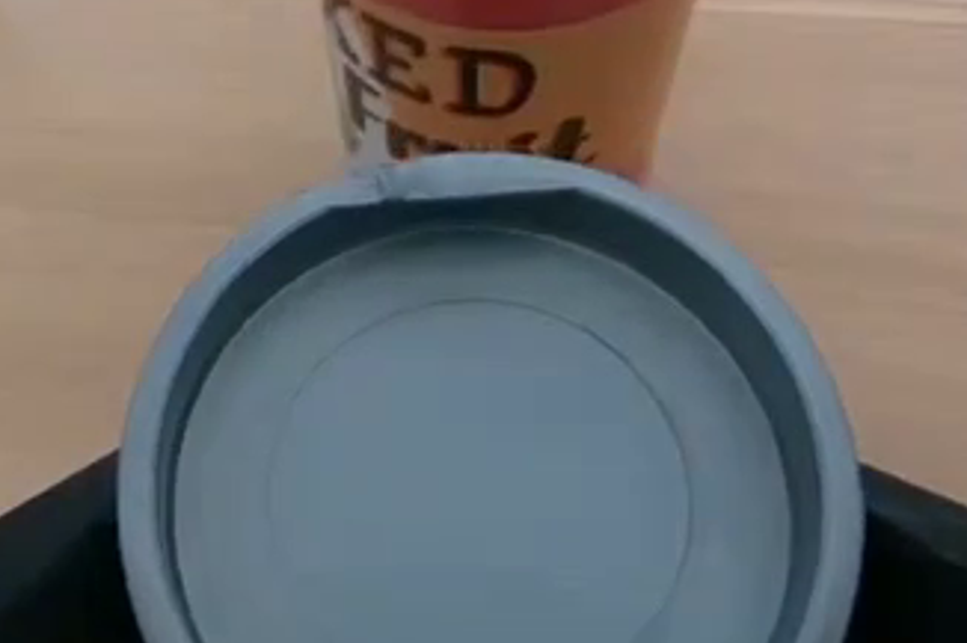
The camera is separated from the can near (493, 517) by 8 centimeters.
